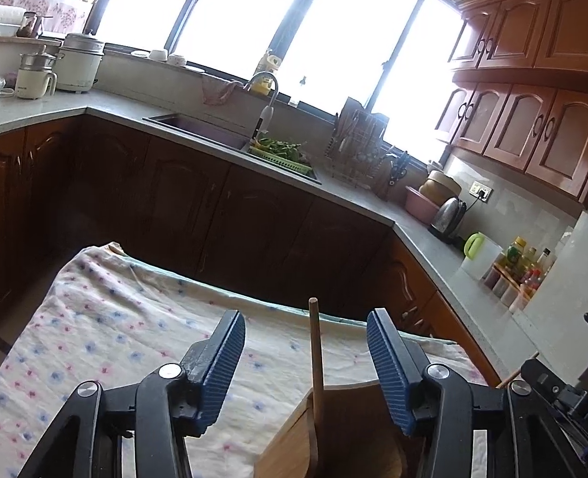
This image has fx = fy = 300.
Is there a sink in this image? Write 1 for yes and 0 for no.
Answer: 1
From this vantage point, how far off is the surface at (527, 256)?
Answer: 98.9 cm
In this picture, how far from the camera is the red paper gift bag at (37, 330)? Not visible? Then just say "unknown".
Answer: unknown
